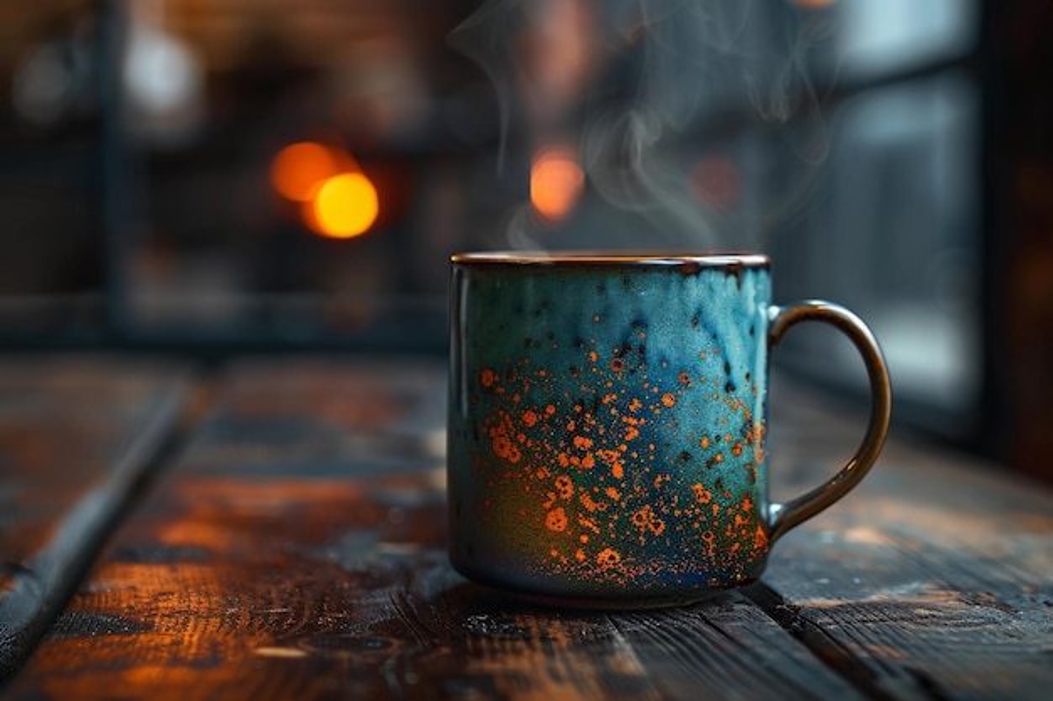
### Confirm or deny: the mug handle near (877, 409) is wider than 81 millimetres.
no

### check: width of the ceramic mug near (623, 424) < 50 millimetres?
no

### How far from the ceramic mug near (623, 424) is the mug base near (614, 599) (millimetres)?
I get 46 millimetres.

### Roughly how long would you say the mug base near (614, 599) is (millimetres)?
Best guess, 74 millimetres.

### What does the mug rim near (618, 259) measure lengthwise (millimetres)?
Estimated 84 millimetres.

